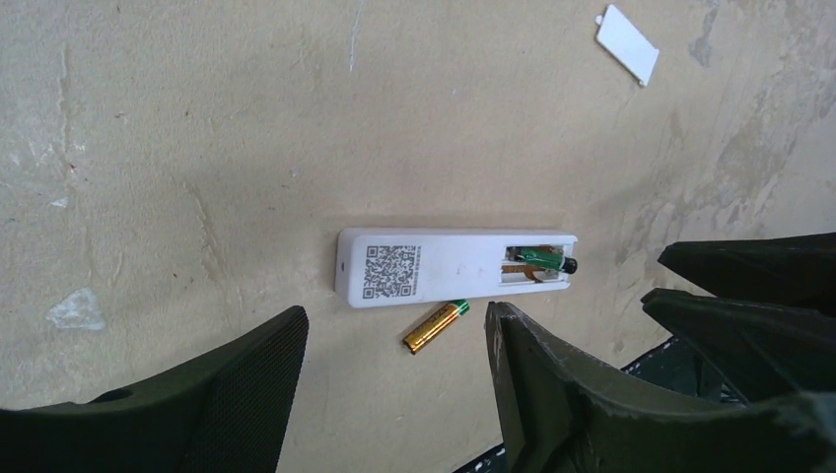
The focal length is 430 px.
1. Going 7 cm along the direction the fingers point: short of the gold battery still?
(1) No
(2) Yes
(1)
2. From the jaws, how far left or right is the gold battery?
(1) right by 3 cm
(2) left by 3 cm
(1)
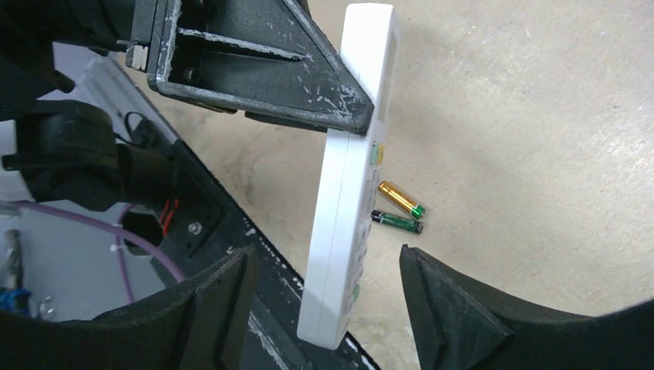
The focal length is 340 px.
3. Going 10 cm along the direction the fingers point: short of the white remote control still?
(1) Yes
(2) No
(2)
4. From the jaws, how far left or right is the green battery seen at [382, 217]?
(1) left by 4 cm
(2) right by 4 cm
(2)
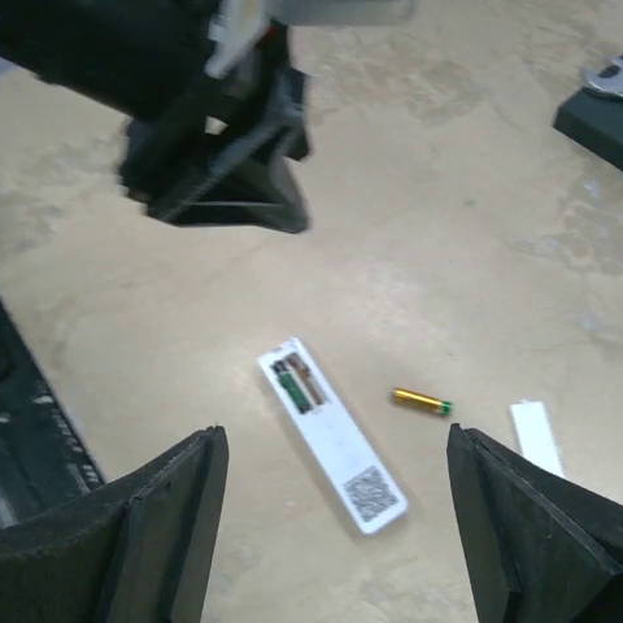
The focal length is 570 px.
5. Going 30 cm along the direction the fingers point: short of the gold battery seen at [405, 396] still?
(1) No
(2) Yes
(1)
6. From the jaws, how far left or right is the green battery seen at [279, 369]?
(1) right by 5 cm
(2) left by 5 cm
(2)
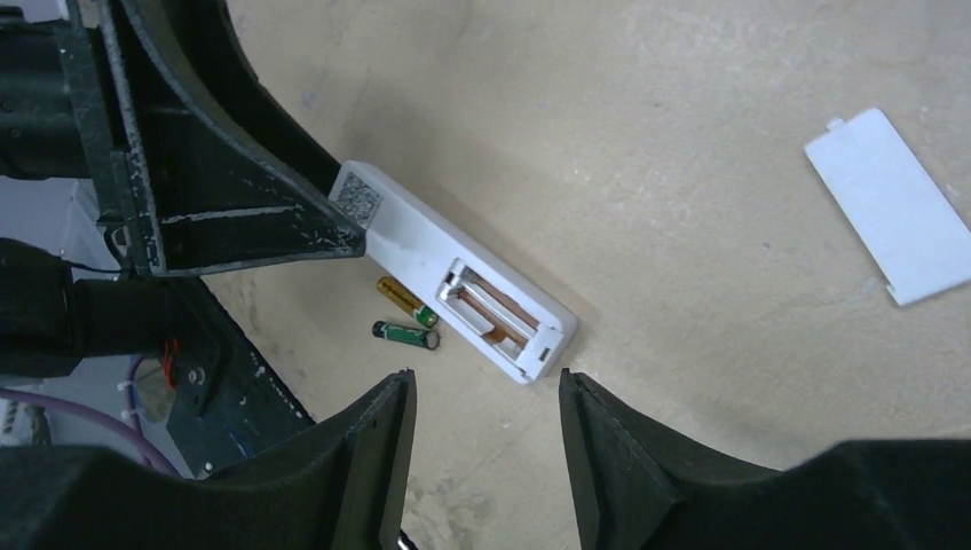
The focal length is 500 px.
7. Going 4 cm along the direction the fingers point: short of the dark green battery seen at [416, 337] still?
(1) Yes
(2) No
(1)
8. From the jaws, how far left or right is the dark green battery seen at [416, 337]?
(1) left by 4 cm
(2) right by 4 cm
(1)
